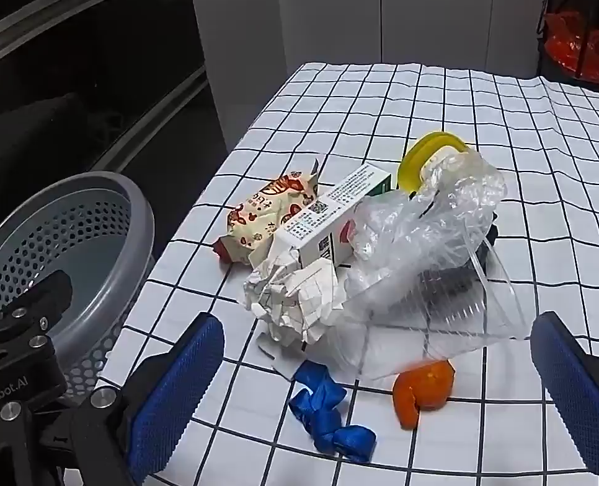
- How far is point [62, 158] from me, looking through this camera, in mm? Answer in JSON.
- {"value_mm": 513}
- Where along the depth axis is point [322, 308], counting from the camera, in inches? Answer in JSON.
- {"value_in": 7.8}
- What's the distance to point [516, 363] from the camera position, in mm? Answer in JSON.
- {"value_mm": 208}
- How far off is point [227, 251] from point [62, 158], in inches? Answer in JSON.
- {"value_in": 16.4}
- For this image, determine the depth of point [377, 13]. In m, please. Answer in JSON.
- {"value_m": 1.061}
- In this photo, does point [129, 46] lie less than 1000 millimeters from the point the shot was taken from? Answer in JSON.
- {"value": true}
